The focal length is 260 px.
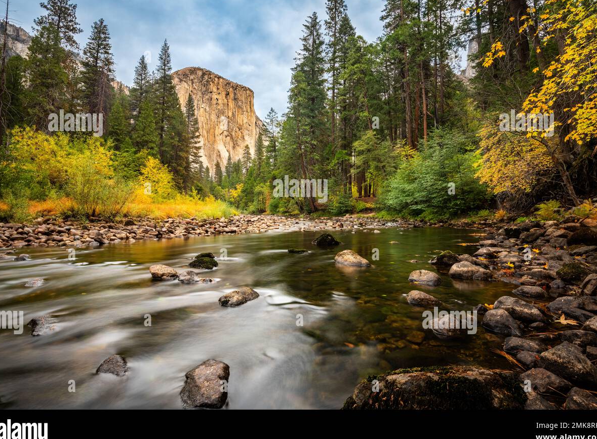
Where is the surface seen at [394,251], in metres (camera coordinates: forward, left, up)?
(7.86, -2.95, -0.97)

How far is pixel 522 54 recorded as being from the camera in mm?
11711

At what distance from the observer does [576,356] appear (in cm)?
195

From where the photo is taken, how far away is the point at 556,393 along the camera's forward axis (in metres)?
1.74

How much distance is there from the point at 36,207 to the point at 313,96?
76.3ft

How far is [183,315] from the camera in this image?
11.7ft

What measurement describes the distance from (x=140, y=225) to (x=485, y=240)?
48.4 feet

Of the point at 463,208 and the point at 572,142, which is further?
the point at 463,208

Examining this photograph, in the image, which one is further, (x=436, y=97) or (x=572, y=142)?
(x=436, y=97)

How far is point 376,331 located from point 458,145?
17294mm

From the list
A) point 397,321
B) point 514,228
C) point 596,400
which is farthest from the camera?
point 514,228

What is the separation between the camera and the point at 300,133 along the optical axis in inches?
961

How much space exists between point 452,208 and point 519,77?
7.26m

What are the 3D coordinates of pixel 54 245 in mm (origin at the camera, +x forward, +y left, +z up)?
(8368, 7912, -821)

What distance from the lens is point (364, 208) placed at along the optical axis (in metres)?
24.9

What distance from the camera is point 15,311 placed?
3.55 m

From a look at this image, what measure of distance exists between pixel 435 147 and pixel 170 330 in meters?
19.1

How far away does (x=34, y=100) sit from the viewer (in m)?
20.7

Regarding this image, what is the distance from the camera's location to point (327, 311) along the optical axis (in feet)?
11.9

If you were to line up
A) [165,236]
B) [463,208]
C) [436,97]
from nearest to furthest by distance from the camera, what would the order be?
[165,236] → [463,208] → [436,97]

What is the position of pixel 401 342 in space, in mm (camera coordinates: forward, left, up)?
(2702, -1078, -1283)

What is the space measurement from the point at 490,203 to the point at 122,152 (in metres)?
28.5

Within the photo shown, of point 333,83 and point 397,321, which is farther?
point 333,83
